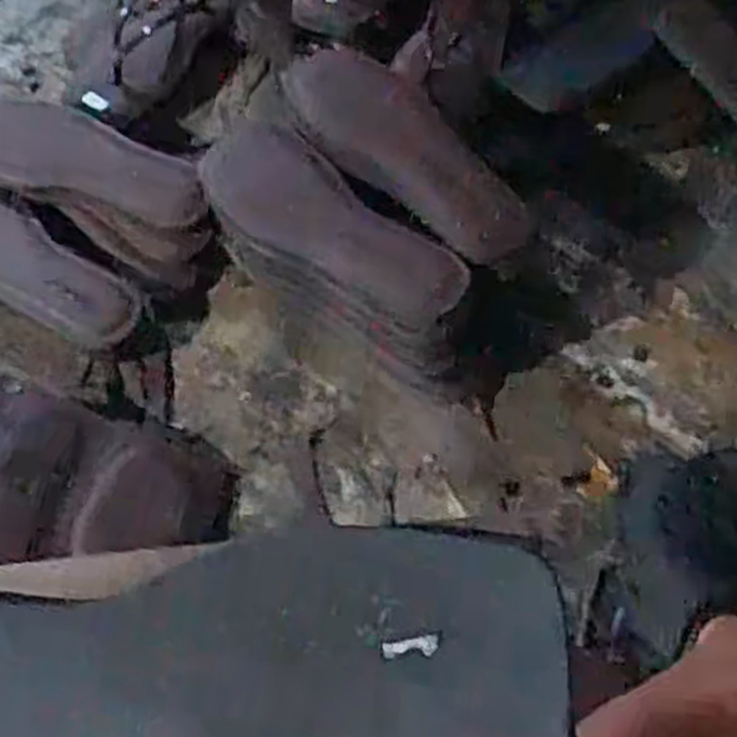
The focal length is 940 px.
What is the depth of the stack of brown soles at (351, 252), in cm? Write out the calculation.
Edges: (201, 158), (457, 353)
Physical size ≈ 26.0 cm
Size in pixels = √((457 − 201)² + (353 − 158)²) = 322 px
Depth = focal length × physical size ÷ size in pixels = 940 × 26.0 ÷ 322 = 75.9 cm
